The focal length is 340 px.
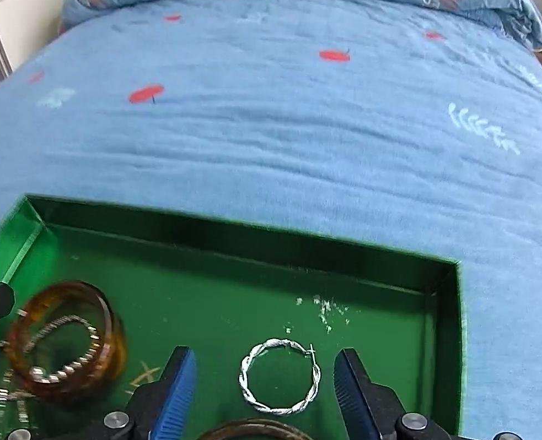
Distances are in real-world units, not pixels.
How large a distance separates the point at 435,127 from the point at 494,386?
0.257 meters

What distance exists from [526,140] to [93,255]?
0.454m

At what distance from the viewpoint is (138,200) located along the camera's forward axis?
0.247 meters

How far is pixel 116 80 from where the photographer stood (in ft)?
1.389

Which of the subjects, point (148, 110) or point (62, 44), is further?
point (62, 44)

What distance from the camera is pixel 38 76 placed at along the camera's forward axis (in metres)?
0.531

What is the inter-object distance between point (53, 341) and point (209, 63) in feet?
1.271

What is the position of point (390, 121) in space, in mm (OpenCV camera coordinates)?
(117, -101, 315)

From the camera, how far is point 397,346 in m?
0.163

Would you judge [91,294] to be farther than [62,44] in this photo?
No

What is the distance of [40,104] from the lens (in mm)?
416

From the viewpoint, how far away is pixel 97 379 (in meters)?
0.145

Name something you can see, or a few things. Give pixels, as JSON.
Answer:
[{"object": "twisted silver ring", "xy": [280, 376]}]

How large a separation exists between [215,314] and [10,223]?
0.573 feet

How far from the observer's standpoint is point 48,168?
0.949ft

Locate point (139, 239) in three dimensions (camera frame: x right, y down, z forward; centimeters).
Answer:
(-8.7, 1.2, 21.3)

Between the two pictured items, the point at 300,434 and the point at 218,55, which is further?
the point at 218,55

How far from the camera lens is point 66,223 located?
0.737ft
